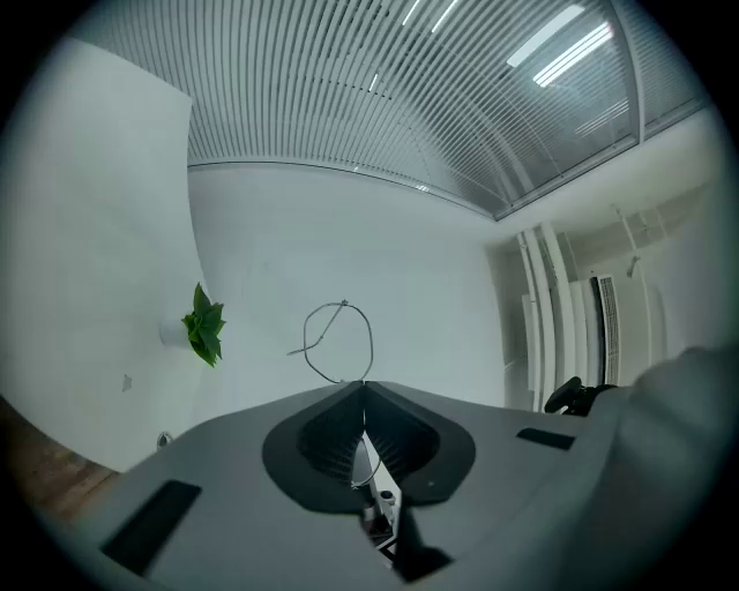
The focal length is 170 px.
From this vantage point, how far off is point x=420, y=438? Roughly is fine. Reply in plain English.
From where the picture was taken, point x=420, y=438 is about 62 millimeters away.

Which is at less depth: point x=387, y=326 or point x=275, y=359? Reply in plain English.
Out of point x=387, y=326 and point x=275, y=359, closest to the camera is point x=275, y=359.

How far does point x=374, y=275 lie from the point of view of this shot? Roughly is fine. Reply in plain English.
Point x=374, y=275 sits 757 millimeters from the camera.

Of point x=435, y=413 and point x=345, y=178, is the latter farther from the camera? Write 1 for yes and 0 for no.
1

